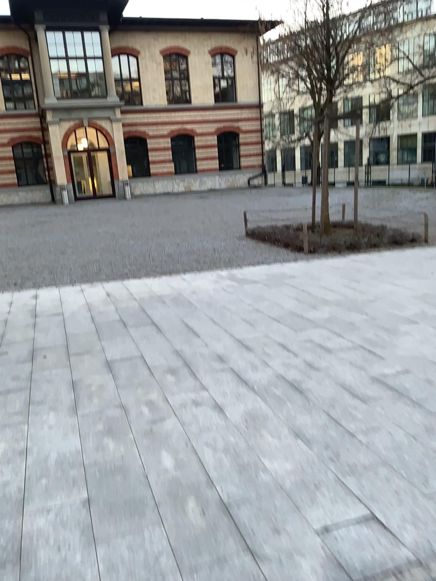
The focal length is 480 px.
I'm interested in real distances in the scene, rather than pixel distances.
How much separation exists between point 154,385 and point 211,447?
3.13 feet

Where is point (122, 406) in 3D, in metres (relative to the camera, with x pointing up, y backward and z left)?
(-0.83, -3.25, 0.64)

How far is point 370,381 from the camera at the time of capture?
351cm

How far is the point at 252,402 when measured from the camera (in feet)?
10.7

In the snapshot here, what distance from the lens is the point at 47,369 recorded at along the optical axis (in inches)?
155

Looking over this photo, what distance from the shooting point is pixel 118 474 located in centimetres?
251

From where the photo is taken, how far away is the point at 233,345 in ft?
14.3

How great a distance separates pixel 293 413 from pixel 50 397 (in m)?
1.72

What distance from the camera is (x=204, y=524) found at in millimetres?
2133

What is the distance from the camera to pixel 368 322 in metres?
4.77

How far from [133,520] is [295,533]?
2.36 ft

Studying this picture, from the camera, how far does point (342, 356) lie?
398 cm

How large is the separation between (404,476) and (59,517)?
1680 millimetres

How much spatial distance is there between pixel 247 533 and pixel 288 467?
52 cm

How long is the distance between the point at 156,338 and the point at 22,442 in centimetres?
187

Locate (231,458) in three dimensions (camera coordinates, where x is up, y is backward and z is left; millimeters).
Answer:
(-947, -2611, -79)

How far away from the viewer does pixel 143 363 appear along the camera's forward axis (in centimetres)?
400

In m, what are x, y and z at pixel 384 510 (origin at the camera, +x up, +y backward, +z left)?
(-1.03, -2.18, -0.75)
